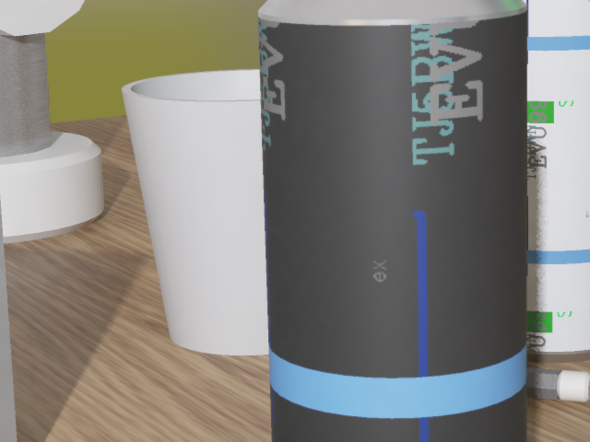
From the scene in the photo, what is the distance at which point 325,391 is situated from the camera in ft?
1.044

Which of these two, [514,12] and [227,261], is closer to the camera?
[514,12]

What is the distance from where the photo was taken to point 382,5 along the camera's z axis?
11.82 inches

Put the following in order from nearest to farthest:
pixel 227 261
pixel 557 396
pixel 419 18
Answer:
pixel 419 18
pixel 557 396
pixel 227 261

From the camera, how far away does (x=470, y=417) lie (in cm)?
31.8

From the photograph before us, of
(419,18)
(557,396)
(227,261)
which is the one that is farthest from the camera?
(227,261)

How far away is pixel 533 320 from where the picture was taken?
0.518 metres

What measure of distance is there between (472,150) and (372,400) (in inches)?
2.03

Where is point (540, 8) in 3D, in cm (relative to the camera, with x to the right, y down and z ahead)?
(7.4, -6.4, 49.7)

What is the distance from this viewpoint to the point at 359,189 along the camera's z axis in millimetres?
306

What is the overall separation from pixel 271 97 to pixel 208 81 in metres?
0.271

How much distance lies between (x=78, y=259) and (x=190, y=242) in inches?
6.29

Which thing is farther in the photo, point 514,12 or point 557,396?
point 557,396

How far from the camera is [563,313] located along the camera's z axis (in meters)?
0.516

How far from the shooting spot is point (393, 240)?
0.307 metres

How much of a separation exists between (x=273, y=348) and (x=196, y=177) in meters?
0.197

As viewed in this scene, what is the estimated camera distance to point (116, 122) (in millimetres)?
1050

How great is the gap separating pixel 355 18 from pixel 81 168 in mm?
444

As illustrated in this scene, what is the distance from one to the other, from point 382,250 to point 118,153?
63.8 centimetres

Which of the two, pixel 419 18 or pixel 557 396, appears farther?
pixel 557 396

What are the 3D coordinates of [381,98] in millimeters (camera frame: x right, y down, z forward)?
(16, -23, 302)

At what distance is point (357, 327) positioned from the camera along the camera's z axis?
1.025 feet

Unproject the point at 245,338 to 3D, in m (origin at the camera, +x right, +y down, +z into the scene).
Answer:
(-0.016, 0.039, 0.539)
